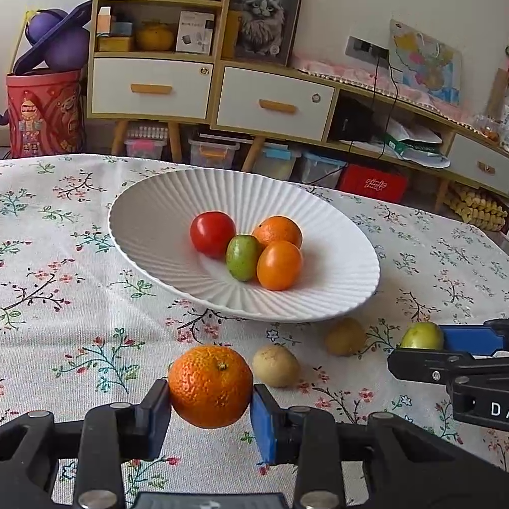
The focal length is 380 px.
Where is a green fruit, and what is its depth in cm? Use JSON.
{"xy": [245, 249], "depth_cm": 27.2}
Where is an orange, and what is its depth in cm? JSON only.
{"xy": [211, 378], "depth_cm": 14.2}
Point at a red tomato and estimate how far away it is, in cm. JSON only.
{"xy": [211, 228], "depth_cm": 28.6}
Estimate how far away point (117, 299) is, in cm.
25.5
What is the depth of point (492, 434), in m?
0.206
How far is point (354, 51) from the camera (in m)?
1.128
